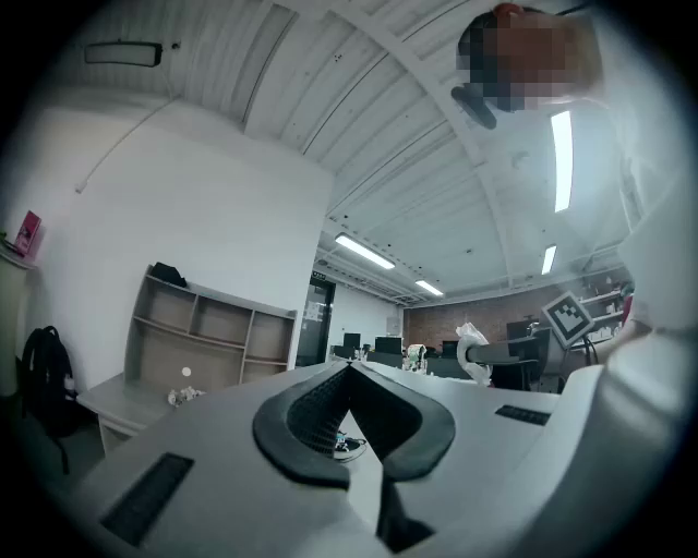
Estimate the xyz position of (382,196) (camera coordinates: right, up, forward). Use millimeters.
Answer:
(455, 1119, 2041)

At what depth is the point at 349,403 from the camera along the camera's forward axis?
98mm

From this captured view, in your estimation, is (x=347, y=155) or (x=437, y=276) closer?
(x=347, y=155)

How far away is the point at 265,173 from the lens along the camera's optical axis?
1.200 m

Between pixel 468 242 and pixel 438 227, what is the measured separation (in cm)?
76.8

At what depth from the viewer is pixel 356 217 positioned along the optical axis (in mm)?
2478

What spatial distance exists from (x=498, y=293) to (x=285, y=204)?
221.30 inches

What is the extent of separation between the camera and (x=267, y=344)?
0.979m

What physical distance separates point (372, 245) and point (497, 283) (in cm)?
382.5

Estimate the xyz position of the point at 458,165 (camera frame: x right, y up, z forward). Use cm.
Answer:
(121.6, 127.2, 139.5)

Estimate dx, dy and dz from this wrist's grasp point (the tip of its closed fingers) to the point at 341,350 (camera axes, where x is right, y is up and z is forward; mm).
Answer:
(-159, -1636, 3659)

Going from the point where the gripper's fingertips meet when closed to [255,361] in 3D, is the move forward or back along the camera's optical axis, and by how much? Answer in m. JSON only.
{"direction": "forward", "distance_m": 0.694}

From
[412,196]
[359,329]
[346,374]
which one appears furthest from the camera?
[359,329]

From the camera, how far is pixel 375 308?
18.043 feet

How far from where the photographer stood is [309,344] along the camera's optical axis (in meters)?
3.996

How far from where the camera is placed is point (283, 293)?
112.1cm

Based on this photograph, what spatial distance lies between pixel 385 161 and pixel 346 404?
2.057 m

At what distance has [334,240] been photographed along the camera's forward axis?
302.2 cm

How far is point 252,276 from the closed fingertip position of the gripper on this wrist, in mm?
1110

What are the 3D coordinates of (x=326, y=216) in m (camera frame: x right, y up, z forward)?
(-0.345, 1.022, 2.519)

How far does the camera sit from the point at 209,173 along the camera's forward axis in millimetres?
897

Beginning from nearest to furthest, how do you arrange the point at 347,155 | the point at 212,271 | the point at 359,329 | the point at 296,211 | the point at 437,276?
1. the point at 212,271
2. the point at 296,211
3. the point at 347,155
4. the point at 437,276
5. the point at 359,329

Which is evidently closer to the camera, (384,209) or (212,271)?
(212,271)

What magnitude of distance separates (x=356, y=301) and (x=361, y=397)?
5036mm

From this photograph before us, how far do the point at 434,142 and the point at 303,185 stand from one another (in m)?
1.383

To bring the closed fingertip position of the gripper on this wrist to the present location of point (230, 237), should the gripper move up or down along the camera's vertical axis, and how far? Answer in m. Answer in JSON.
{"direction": "up", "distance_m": 0.345}
